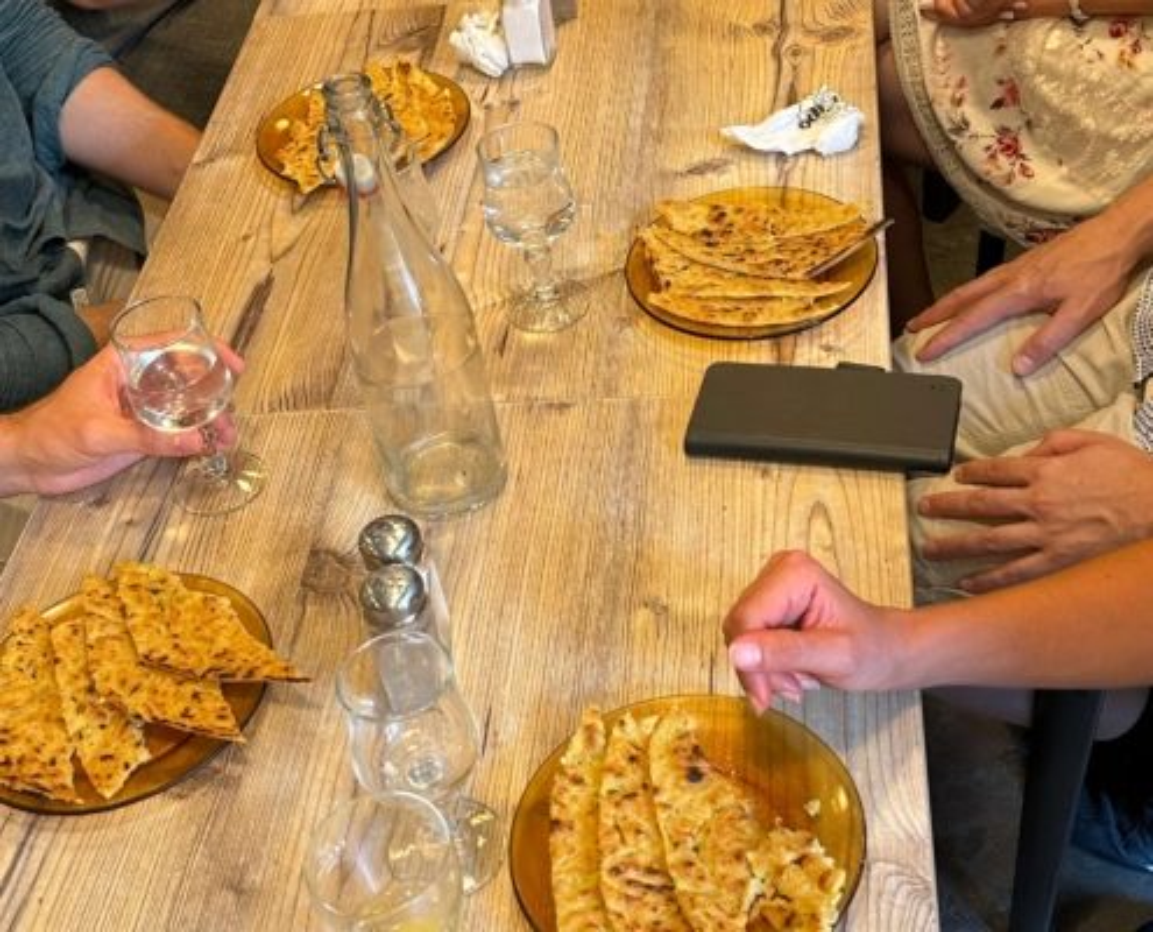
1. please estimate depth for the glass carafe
From where the picture was taken, the glass carafe is about 51.0 inches away.
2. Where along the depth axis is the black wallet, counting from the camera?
The distance between the lens and the black wallet is 49.4 inches.
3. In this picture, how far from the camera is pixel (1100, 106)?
Looking through the camera, pixel (1100, 106) is about 62.5 inches away.
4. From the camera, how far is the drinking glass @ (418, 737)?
Along the camera's viewing axis, the drinking glass @ (418, 737) is 43.3 inches out.
